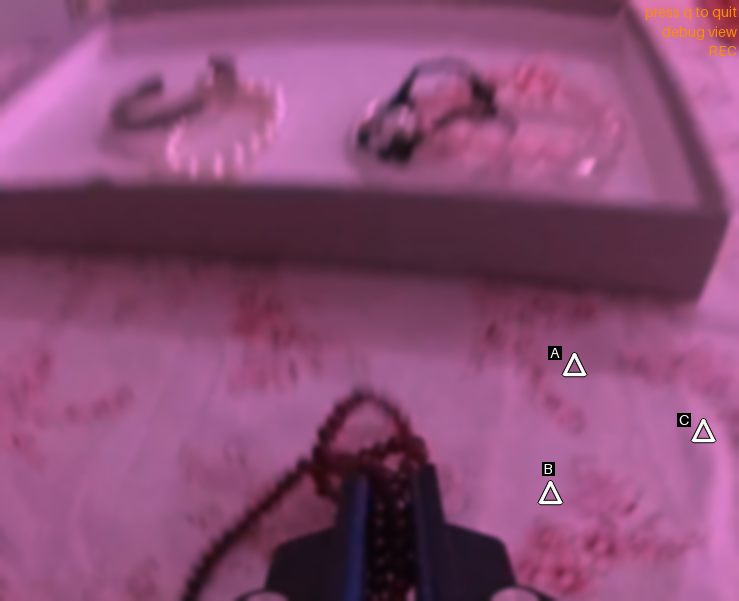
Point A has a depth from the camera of 17 centimeters.
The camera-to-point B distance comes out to 14 centimeters.
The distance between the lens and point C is 15 centimeters.
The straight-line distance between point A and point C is 4 centimeters.
